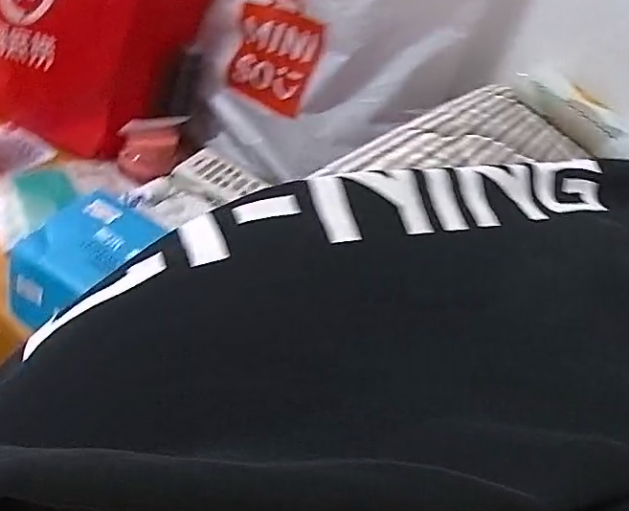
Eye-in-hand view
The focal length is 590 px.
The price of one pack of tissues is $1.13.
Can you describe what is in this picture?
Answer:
A black garment with large white lettering fills the foreground, with shopping bags, a blue pack and other clutter behind it.
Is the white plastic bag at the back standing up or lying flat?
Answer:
The white plastic bag is standing up.
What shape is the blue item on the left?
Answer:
Roughly a rectangular block
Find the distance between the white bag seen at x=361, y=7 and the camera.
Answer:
16.3 inches
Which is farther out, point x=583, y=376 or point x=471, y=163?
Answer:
point x=471, y=163
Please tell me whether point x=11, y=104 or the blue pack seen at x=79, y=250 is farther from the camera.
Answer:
point x=11, y=104
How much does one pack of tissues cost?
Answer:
$1.13
